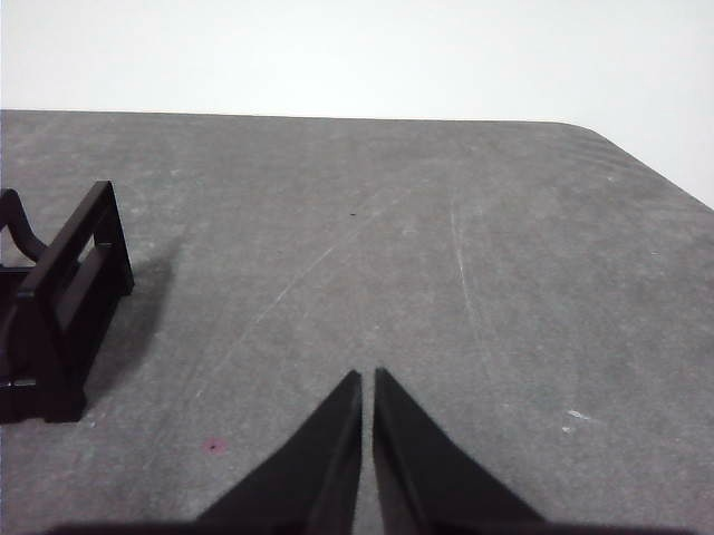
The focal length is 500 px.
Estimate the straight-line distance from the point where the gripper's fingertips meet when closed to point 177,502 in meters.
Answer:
0.15

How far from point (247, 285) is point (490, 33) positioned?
0.48m

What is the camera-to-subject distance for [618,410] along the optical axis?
28.0cm

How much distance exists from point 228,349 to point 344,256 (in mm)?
130

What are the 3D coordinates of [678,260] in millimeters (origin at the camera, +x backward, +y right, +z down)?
(-426, 263, -5)

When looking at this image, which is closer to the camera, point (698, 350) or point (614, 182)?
point (698, 350)

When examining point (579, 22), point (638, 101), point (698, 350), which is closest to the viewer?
point (698, 350)

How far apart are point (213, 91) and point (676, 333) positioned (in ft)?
1.90

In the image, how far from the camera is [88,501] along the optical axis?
0.22 meters

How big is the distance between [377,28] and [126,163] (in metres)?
0.34

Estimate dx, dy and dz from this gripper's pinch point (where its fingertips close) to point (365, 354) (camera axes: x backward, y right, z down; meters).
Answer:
(-0.181, -0.001, 0.024)

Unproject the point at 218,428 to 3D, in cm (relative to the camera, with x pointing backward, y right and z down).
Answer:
(-25.3, -7.4, 8.2)

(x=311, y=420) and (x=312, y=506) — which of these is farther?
(x=311, y=420)

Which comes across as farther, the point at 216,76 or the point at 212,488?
the point at 216,76

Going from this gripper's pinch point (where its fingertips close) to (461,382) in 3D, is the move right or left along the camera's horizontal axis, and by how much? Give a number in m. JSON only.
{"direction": "right", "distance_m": 0.054}

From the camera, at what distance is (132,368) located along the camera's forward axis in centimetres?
28.4

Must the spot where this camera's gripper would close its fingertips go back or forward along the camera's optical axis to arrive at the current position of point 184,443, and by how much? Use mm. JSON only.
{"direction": "forward", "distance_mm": 122}

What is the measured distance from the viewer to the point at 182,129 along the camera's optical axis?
0.62 meters

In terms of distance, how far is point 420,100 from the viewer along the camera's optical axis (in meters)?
0.68

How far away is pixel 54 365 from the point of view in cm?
23.3

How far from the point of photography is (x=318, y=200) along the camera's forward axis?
47.9cm

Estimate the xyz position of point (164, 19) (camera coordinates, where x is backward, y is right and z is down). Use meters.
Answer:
(-0.604, -0.240, -0.295)

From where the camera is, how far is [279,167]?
1.771 feet

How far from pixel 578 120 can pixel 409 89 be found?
246 millimetres

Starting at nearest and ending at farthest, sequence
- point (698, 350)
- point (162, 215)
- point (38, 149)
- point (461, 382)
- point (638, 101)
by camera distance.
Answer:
1. point (461, 382)
2. point (698, 350)
3. point (162, 215)
4. point (38, 149)
5. point (638, 101)

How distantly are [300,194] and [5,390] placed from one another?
0.30 m

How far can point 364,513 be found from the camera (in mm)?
220
